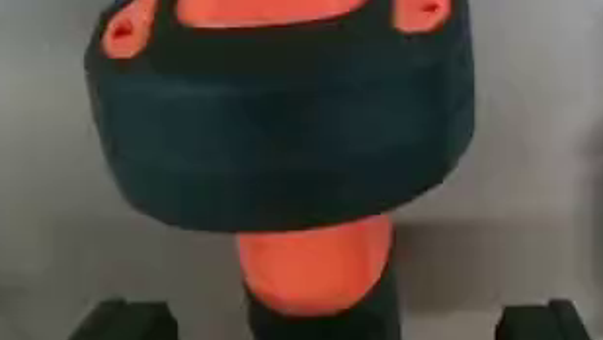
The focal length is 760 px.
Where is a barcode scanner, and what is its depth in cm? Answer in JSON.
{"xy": [278, 59], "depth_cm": 11.5}
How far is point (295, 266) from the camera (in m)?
0.14
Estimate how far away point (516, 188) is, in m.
0.22
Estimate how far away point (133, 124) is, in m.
0.12
